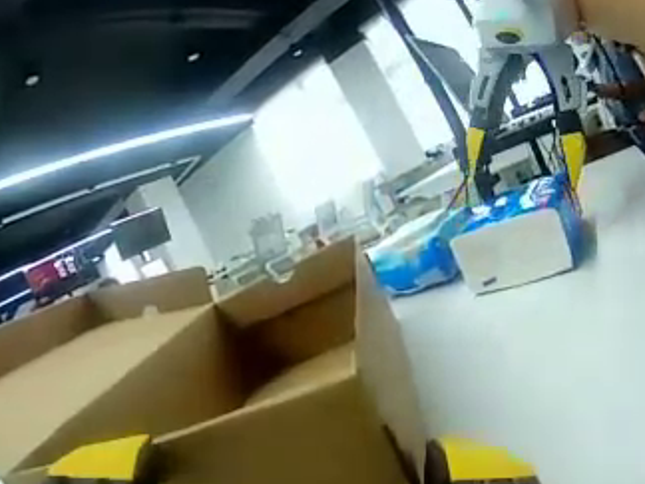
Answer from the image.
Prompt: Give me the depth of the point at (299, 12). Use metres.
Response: The point at (299, 12) sits 3.862 metres from the camera.

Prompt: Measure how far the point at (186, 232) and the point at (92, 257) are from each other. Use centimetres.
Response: The distance separating the point at (186, 232) and the point at (92, 257) is roughly 244.3 centimetres.

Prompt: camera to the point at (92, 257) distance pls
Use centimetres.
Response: The z-distance from the camera to the point at (92, 257) is 309.4 centimetres.

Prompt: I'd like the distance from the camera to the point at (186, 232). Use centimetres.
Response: Looking through the camera, the point at (186, 232) is about 552.2 centimetres away.

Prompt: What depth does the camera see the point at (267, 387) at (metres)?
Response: The point at (267, 387) appears at a camera distance of 0.359 metres.

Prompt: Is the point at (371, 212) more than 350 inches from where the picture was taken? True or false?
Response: False.

